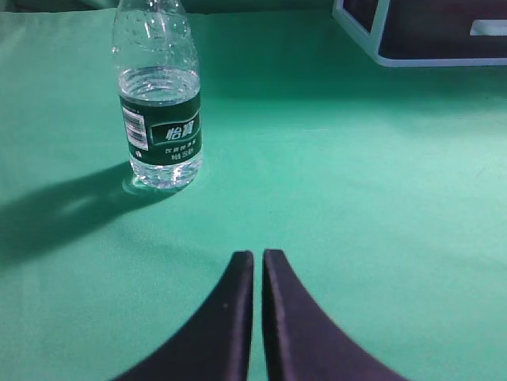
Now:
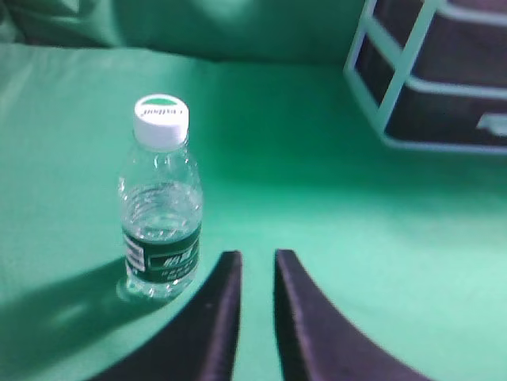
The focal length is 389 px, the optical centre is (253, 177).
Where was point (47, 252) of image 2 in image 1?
[50, 161]
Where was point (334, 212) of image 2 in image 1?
[335, 117]
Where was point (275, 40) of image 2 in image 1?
out of view
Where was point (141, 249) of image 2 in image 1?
[141, 118]
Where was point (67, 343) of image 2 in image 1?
[76, 227]
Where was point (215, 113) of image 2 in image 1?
[207, 51]
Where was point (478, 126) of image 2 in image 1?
[472, 32]
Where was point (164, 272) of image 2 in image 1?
[167, 149]
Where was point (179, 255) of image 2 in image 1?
[180, 126]
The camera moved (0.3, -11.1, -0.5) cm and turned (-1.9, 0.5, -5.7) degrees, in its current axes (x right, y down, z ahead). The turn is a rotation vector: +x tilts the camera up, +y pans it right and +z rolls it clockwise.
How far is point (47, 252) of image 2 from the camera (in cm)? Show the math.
Same point in image 1: (50, 161)
Lens distortion: small
Without the rotation = (50, 161) rotated by (1.9, -0.5, 5.7) degrees = (48, 128)
Shift in y = 128 − 252 = -124 px
Pixels from centre = 128 − 177 = -49 px
Depth = (focal length × move down − pixels from centre × move ahead) ÷ shift = (389 × (-11.1) − (-49) × (-0.5)) ÷ (-124) = (-4317.9 − 24.5) ÷ (-124) = -4342.4 ÷ (-124) = 35.0 cm
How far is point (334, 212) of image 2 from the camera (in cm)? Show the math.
Same point in image 1: (335, 117)
Lens distortion: small
Without the rotation = (335, 117) rotated by (1.9, -0.5, 5.7) degrees = (338, 112)
Shift in y = 112 − 212 = -100 px
Pixels from centre = 112 − 177 = -65 px
Depth = (focal length × move down − pixels from centre × move ahead) ÷ shift = (389 × (-11.1) − (-65) × (-0.5)) ÷ (-100) = (-4317.9 − 32.5) ÷ (-100) = -4350.4 ÷ (-100) = 43.5 cm
